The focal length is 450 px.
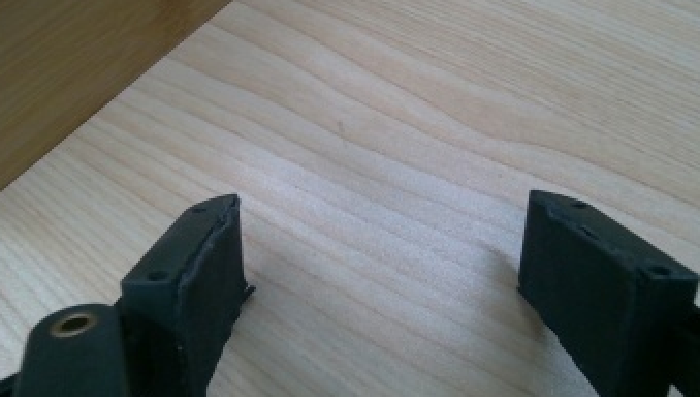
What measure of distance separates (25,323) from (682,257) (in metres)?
0.155

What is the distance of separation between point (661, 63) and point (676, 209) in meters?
0.054

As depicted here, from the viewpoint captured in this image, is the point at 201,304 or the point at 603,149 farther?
the point at 603,149

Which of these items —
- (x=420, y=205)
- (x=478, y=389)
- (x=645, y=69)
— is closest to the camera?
(x=478, y=389)

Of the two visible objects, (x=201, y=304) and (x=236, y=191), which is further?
(x=236, y=191)

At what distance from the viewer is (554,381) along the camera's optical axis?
0.313 ft

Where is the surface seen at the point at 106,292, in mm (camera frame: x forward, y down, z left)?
(104, 22, 57)

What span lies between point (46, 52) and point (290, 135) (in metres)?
0.064

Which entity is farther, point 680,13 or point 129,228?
point 680,13

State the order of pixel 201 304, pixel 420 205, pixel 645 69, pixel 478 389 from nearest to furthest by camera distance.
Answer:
1. pixel 201 304
2. pixel 478 389
3. pixel 420 205
4. pixel 645 69

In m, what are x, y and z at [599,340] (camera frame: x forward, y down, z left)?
(0.069, 0.021, -0.038)

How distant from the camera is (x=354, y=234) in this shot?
0.112 metres

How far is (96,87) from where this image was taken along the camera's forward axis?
0.416ft

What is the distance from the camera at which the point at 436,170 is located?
121 mm

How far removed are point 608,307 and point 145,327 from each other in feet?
0.216

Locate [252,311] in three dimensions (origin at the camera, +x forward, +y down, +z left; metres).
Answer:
(0.103, 0.026, 0.022)

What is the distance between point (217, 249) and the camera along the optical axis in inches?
2.90

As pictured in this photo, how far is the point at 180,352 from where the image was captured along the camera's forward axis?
0.061 meters

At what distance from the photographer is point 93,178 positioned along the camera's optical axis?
0.120 metres

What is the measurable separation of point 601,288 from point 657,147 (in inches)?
3.14

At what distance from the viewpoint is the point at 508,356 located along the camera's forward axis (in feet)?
0.321

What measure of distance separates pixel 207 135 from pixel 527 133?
0.298 ft

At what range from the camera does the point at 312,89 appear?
0.135m
